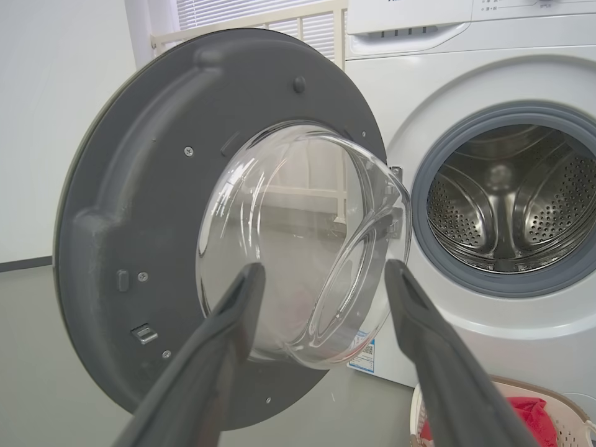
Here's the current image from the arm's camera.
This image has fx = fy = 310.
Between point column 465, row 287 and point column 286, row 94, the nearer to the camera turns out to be point column 286, row 94.
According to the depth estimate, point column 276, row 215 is 28.8 cm from the camera.
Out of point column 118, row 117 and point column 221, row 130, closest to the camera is point column 118, row 117.
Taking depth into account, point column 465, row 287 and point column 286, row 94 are 48.0 cm apart.
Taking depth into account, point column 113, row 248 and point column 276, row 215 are 12.8 cm apart.
